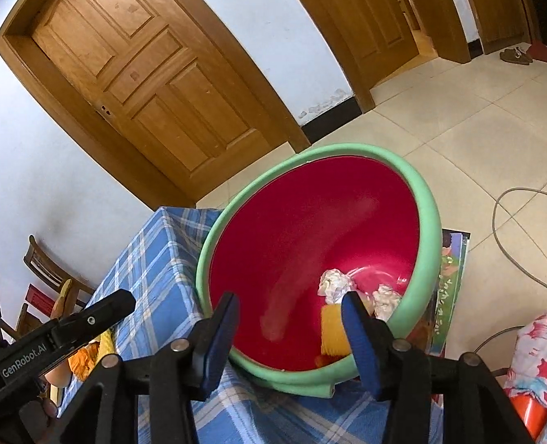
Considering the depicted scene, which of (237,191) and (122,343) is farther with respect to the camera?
(237,191)

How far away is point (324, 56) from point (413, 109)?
52.5cm

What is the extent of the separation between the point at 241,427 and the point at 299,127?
1314mm

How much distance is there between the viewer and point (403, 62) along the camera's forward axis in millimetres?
1369

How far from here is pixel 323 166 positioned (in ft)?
0.920

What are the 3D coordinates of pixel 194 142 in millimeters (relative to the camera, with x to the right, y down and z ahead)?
(-492, -491, 1439)

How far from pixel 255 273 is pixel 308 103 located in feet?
3.645

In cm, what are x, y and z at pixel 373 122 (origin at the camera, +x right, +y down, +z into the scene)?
(51.0, -52.3, 115.8)

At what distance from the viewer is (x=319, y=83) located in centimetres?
112.2

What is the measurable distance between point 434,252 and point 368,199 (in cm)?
15.8

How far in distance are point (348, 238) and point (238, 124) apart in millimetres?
1245

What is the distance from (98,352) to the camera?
264 mm

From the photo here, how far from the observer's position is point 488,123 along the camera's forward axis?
0.719 meters

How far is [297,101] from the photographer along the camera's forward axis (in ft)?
3.852

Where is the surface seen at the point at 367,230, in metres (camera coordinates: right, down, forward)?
(0.134, 0.011, 0.342)

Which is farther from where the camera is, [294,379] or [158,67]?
[158,67]

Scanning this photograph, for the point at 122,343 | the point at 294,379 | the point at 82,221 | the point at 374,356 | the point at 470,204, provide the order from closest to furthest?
the point at 374,356
the point at 294,379
the point at 122,343
the point at 470,204
the point at 82,221

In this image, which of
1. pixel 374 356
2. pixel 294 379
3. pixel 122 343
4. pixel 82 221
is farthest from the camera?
pixel 82 221

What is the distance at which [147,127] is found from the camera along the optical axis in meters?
1.314

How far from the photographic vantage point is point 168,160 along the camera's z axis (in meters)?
1.485

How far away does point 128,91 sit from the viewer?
114.0 cm

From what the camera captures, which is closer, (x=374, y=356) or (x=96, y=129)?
(x=374, y=356)

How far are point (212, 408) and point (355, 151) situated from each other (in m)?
0.259
